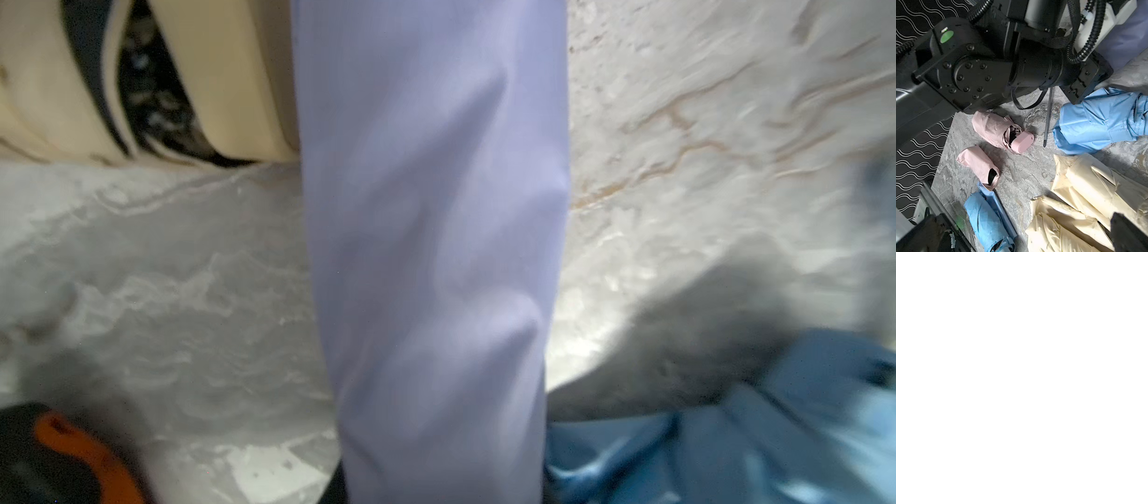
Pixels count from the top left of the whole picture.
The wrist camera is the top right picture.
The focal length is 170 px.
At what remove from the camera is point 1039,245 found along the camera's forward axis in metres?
0.294

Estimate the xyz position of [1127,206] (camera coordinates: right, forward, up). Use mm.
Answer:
(136, 222, -97)

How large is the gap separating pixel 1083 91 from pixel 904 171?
2.345ft

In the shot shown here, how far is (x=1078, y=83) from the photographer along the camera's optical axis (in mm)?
273

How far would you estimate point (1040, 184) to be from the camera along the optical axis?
375 mm

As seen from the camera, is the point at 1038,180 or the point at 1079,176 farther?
the point at 1038,180

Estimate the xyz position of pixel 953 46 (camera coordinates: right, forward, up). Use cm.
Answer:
(-5.7, 14.7, 6.2)

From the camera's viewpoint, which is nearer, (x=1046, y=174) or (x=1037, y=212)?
(x=1037, y=212)

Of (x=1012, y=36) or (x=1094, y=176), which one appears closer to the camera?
(x=1012, y=36)

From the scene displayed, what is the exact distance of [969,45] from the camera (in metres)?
0.149

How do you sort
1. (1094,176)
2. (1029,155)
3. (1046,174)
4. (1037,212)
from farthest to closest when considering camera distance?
(1029,155) > (1046,174) > (1037,212) > (1094,176)

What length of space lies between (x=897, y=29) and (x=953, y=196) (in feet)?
1.778

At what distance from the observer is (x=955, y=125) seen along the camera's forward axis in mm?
675

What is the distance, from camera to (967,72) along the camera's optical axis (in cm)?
15.6

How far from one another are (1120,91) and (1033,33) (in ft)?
0.663

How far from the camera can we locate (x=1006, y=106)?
503 mm

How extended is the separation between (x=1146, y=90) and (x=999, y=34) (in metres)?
0.258

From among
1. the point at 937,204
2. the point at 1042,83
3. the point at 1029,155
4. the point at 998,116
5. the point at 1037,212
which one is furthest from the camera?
the point at 937,204

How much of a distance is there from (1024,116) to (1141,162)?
0.266 meters

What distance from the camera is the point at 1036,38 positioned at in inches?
6.77

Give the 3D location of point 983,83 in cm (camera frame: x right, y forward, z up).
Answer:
(-3.7, 17.0, 3.8)

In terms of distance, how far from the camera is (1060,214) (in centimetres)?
32.6

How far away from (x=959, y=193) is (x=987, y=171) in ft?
0.705
